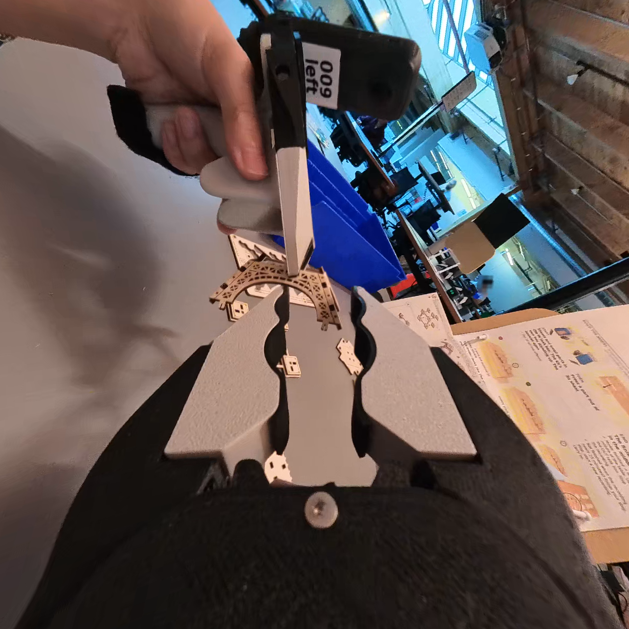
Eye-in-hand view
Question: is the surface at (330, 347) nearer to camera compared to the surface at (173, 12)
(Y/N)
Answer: N.

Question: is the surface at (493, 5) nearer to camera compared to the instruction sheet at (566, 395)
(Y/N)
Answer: N.

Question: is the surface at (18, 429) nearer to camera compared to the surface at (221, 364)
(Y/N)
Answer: N.

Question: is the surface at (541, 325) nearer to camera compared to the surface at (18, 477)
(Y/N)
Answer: N.

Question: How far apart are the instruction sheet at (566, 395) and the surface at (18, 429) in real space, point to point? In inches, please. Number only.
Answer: 23.0

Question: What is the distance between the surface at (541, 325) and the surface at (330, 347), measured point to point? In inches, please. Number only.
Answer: 14.8

